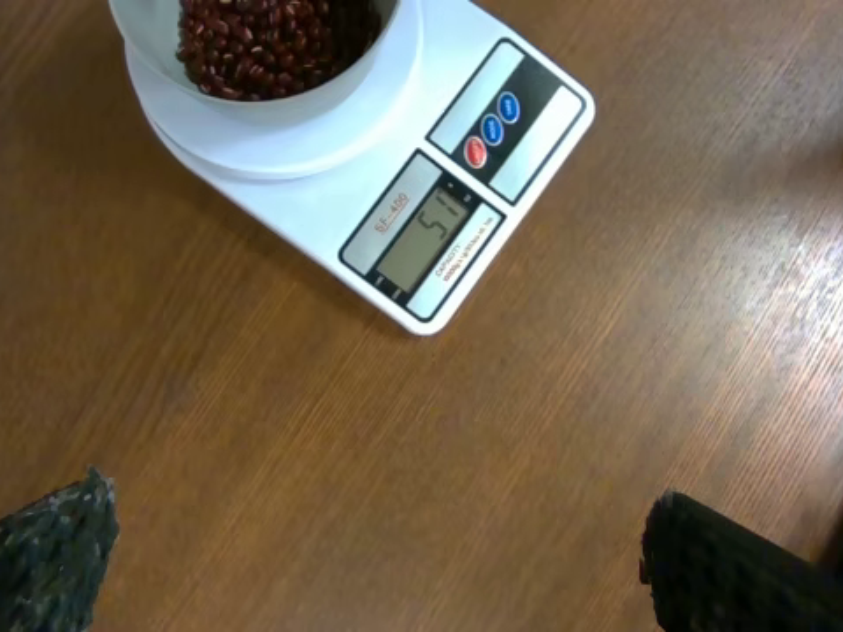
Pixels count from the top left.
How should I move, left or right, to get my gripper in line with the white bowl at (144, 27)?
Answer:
Left.
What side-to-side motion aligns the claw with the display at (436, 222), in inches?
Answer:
Right: 0.9 inches.
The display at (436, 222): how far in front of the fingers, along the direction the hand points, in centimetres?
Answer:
20.3 centimetres.
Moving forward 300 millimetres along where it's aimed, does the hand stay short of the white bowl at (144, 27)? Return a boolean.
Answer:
False
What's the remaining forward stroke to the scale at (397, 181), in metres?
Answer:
0.211 metres.
